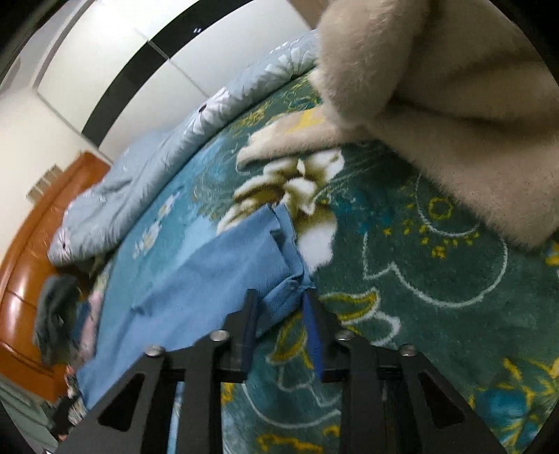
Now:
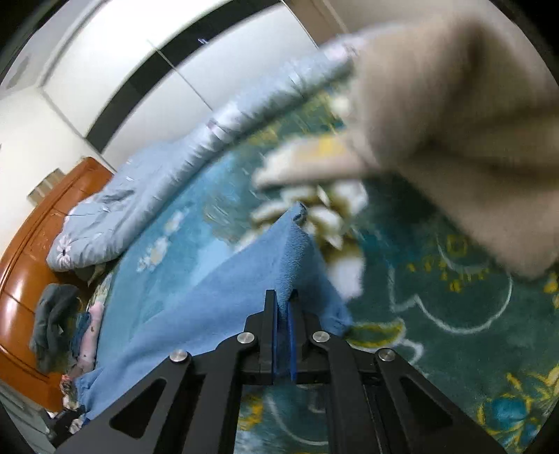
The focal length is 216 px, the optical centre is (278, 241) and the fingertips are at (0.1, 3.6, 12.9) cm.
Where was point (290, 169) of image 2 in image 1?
[272, 145]
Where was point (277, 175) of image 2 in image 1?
[261, 152]
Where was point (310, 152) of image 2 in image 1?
[291, 126]
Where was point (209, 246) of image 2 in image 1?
[195, 225]
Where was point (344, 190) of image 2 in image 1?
[321, 158]
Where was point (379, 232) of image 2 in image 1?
[353, 195]
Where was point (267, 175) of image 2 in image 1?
[251, 152]
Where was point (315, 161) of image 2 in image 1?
[296, 134]
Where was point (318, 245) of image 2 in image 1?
[291, 217]
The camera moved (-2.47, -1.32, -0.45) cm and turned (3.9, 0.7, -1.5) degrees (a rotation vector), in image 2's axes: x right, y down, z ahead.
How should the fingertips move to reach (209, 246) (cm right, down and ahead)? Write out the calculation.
Same point in image 1: (195, 225)
Lens distortion: too large to triangulate
Depth ≈ 29.7 cm
Right of the camera ≈ -9.8 cm
Down from the camera ≈ 0.8 cm
Offset = (right, down, depth) - fingertips = (-9.8, 0.8, 29.7) - (0.1, 3.6, 12.9) = (-9.9, -2.8, 16.8) cm
Between the fingers? no
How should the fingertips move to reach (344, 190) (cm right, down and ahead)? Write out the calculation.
Same point in image 1: (321, 158)
Lens distortion: small
Corrected for the turn = (321, 158) rotated by (-3.9, -0.7, 1.5) degrees = (319, 176)
Shift in x = 319 - 344 = -25 px
Pixels from centre = 319 - 278 = 41 px
Depth = (focal length × move right - pixels from centre × move ahead) / shift = (216 × (-2.47) - 41 × (-0.45)) / (-25) = (-533.52 - (-18.45)) / (-25) = -515.07 / (-25) = 20.6 cm
Right of the camera ≈ 6.7 cm
Down from the camera ≈ -5.1 cm
Offset = (right, down, depth) - fingertips = (6.7, -5.1, 20.6) - (0.1, 3.6, 12.9) = (6.6, -8.7, 7.7) cm
Between the fingers? no
